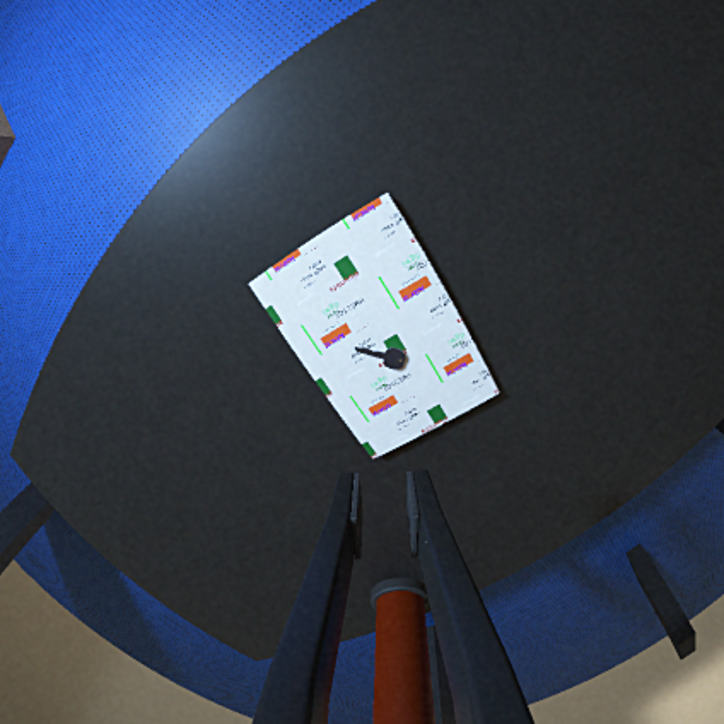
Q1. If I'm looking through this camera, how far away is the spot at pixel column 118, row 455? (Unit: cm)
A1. 43.7 cm.

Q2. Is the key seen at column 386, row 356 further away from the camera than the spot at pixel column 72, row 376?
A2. No.

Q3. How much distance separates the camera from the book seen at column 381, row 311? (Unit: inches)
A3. 13.2 in.

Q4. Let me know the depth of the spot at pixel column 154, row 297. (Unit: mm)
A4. 355 mm.

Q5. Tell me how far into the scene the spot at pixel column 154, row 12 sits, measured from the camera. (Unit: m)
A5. 0.771 m.

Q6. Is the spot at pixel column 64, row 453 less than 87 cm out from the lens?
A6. Yes.

